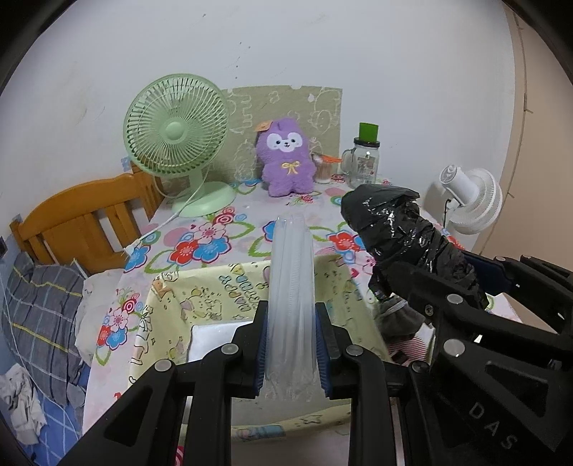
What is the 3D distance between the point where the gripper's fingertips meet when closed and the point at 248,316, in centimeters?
13.3

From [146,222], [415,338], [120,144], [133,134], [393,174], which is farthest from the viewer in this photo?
[393,174]

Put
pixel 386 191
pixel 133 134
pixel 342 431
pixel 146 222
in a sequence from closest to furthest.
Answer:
pixel 386 191 → pixel 342 431 → pixel 133 134 → pixel 146 222

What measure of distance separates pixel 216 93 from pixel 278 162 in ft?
0.780

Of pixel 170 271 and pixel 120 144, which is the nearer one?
pixel 170 271

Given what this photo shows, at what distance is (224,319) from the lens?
24.6cm

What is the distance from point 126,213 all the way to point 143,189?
0.403ft

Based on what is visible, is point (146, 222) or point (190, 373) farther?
point (146, 222)

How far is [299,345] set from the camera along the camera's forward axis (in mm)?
99

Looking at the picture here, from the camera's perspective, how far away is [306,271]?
120mm

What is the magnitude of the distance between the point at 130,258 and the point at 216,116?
1.098 ft

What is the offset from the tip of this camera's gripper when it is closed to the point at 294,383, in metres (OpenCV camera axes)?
(0.003, 0.030, -0.036)

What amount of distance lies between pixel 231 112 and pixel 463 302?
64.6 cm

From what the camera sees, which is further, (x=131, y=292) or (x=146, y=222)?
(x=146, y=222)

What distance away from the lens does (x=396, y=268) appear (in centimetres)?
10.6

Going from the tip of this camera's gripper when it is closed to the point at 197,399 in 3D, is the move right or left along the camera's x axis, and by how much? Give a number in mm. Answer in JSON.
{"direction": "left", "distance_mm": 27}

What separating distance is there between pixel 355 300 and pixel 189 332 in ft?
0.639

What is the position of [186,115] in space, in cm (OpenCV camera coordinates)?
(-18.7, -24.8, 31.6)

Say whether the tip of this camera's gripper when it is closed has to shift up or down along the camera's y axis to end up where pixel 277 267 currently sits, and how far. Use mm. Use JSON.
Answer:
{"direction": "up", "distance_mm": 26}

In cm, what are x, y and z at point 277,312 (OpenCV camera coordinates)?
(-0.5, 3.0, 10.4)

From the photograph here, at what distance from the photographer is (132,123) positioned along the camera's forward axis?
0.944ft

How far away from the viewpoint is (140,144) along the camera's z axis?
1.051 feet

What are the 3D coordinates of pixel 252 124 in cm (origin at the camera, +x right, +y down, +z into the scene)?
(-10.4, -35.9, 54.9)

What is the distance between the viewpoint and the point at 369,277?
1.083 ft

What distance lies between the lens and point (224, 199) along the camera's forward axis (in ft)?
1.712

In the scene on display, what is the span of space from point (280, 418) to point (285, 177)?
1.616 ft

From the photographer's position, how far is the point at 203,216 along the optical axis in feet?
1.596
